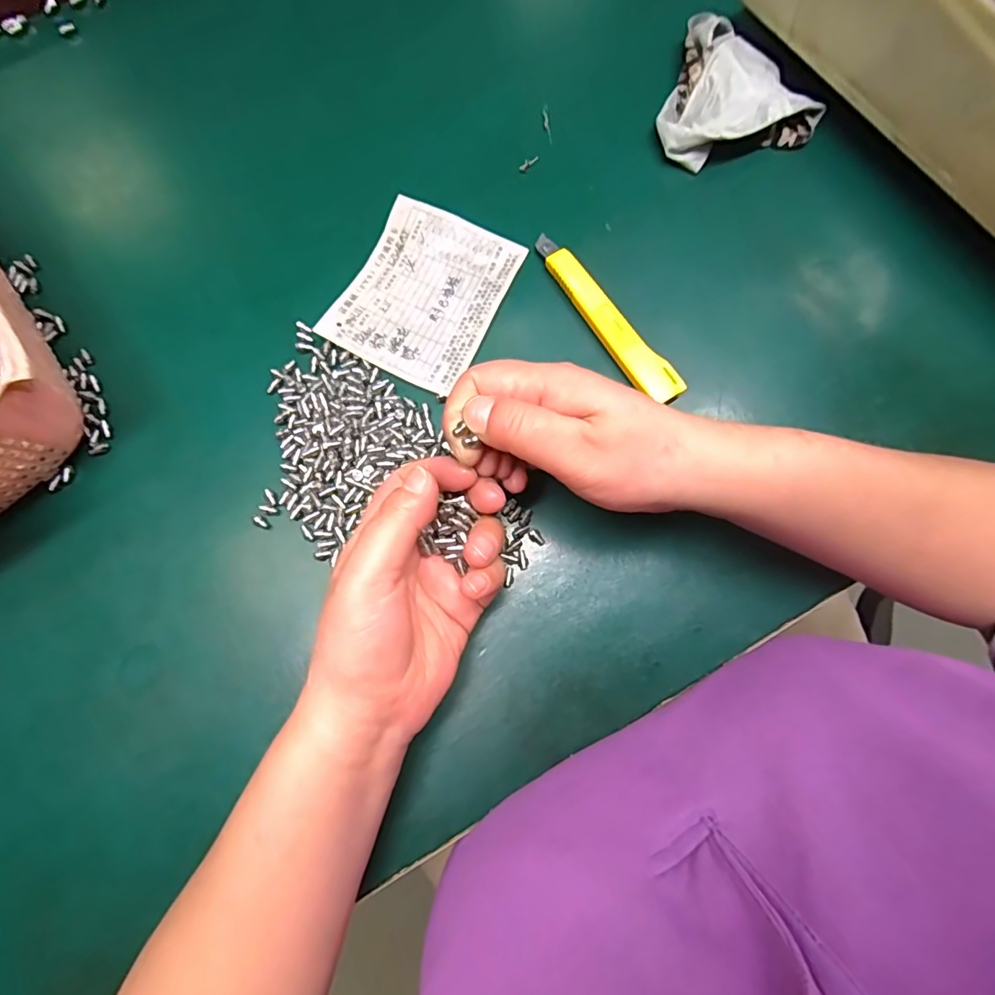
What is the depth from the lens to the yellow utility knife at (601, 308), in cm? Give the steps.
Opposite edges: (536, 244), (674, 399)
Physical size across the view ≈ 12.2 cm
Size in the image = √((674 - 536)² + (399 - 244)²) = 208 px
Focal length ≈ 510 px
Distance from the camera = focal length × physical size / size in the image = 510 × 12.2 / 208 = 29.9 cm
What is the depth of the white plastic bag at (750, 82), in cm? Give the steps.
Opposite edges: (686, 25), (811, 138)
Physical size across the view ≈ 10.8 cm
Size in the image = √((811 - 686)² + (138 - 25)²) = 169 px
Distance from the camera = focal length × physical size / size in the image = 510 × 10.8 / 169 = 32.6 cm
